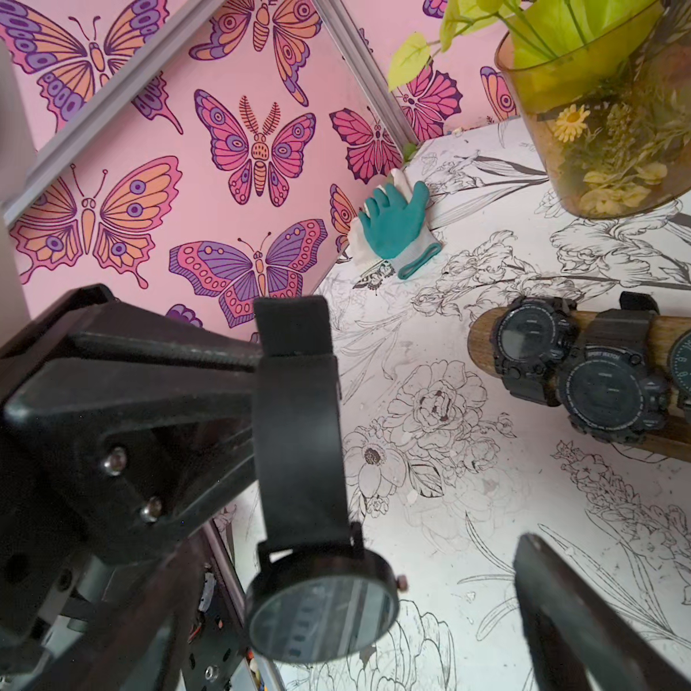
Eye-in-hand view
Fingertips: closer than 35 centimeters to the black watch at [535, 332]?
=> yes
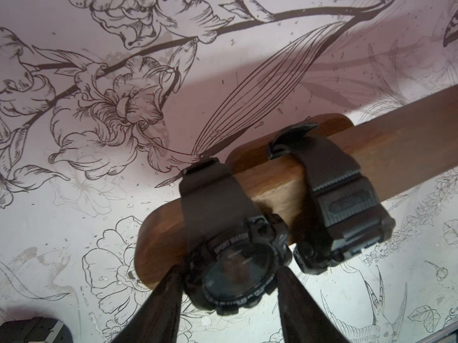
Fingertips: closer than 30 centimeters to the wooden stand at [440, 131]?
=> yes
